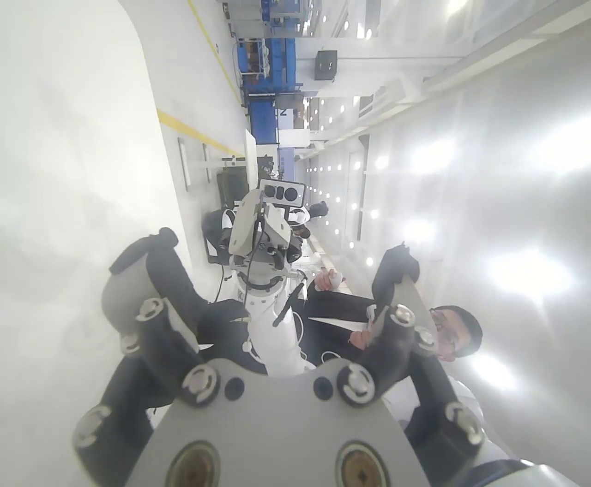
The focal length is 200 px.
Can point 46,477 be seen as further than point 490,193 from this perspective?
No

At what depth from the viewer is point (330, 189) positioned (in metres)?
6.60

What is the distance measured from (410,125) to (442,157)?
1.15 meters

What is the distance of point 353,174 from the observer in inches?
245.91

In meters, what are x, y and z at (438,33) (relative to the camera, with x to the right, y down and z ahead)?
(2.737, -3.690, 3.641)

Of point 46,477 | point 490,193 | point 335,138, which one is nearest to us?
point 46,477

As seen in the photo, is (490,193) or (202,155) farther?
(490,193)

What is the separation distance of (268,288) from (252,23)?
5.73 m

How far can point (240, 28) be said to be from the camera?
159.05 inches

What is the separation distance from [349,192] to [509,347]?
15.938 feet

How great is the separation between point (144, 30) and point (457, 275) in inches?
197.66

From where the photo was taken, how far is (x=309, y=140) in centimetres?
584.8

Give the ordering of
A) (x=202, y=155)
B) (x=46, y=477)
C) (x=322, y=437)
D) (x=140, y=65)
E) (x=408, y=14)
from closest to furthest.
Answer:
(x=322, y=437) < (x=46, y=477) < (x=140, y=65) < (x=202, y=155) < (x=408, y=14)

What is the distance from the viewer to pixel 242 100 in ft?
16.41

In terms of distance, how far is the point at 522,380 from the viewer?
2.81m

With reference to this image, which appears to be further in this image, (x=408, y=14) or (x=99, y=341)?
(x=408, y=14)

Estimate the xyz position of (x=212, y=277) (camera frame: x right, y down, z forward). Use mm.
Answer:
(-920, 460, 2636)

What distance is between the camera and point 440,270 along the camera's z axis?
3.86 meters

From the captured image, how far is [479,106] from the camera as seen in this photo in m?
3.16

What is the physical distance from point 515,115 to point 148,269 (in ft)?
14.80

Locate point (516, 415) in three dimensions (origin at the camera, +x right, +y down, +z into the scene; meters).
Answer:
(3.248, 2.420, 2.868)

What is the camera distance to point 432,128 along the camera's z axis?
3914 millimetres

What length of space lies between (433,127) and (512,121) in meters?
1.25
